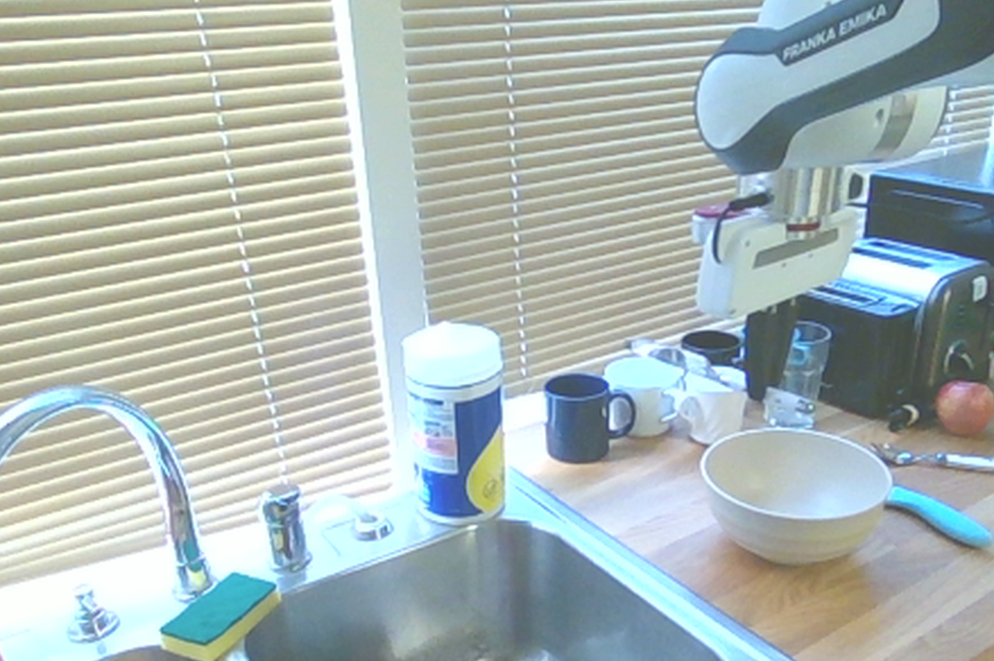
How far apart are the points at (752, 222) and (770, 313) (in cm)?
9.8
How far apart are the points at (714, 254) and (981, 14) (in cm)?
29.3
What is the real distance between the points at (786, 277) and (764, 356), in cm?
7.5
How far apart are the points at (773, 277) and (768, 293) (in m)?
0.014
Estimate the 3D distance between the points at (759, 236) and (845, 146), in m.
0.120
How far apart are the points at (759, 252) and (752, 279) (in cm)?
2.3
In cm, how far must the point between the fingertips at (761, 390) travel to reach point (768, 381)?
2.0
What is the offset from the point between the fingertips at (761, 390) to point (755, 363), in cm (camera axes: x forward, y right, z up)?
-2.1, -1.3, 2.5
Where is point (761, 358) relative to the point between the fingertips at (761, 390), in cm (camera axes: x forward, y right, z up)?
-2.9, -0.9, 2.9
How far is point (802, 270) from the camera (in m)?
0.786
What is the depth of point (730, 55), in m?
0.602
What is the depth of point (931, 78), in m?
0.486
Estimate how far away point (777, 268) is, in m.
0.760
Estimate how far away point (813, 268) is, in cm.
79.7
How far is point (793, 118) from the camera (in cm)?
56.5
